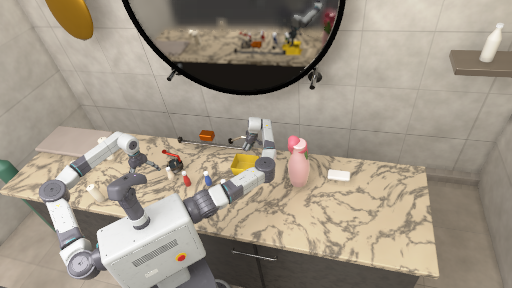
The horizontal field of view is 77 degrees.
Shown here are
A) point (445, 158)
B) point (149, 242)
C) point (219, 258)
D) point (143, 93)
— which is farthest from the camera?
point (143, 93)

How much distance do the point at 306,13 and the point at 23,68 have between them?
2.585m

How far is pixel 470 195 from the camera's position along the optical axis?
8.911 ft

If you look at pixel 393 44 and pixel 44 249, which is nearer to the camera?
pixel 393 44

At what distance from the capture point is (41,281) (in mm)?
2585

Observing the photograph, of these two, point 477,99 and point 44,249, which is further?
point 44,249

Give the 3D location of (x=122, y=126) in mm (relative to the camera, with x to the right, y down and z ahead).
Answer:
(-1517, -199, 3645)

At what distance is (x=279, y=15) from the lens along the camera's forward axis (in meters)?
2.092

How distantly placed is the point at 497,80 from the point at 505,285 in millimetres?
1385

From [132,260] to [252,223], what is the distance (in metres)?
0.709

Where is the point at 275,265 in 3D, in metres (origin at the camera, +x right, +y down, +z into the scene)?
(0.119, 0.742, 1.960)

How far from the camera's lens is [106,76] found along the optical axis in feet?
10.353

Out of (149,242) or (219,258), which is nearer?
(149,242)

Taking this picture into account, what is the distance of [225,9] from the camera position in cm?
216.1

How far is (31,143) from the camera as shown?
3059 mm

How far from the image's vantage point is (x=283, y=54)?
7.480 ft

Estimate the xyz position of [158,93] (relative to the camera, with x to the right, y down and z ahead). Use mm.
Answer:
(-951, -493, 3128)

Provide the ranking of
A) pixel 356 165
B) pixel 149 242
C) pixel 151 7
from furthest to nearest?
pixel 151 7
pixel 356 165
pixel 149 242

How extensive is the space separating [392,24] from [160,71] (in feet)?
6.406

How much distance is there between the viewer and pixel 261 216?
5.858 feet

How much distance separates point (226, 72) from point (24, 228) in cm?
239.8

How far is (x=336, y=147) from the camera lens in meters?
3.002

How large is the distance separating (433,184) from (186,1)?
252.5cm
